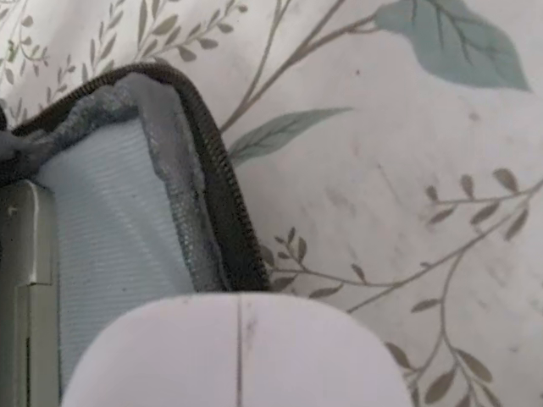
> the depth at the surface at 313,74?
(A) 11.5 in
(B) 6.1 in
(B) 6.1 in
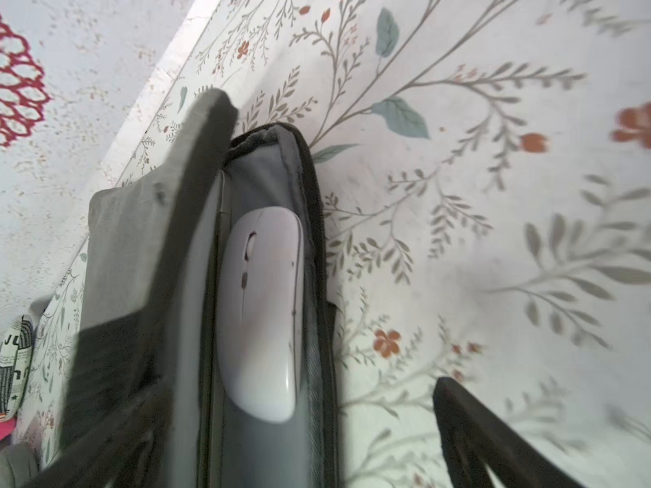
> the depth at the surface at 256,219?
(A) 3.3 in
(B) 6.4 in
(B) 6.4 in
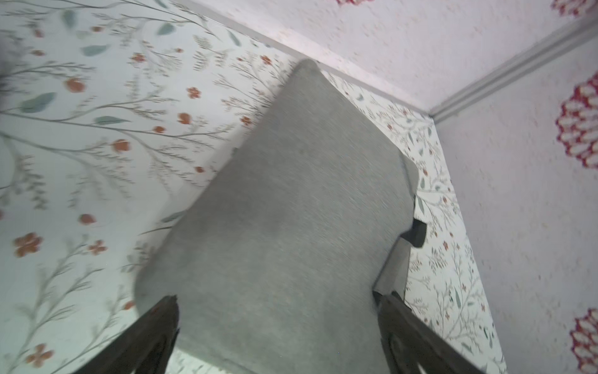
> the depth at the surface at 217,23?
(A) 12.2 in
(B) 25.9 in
(A) 12.2 in
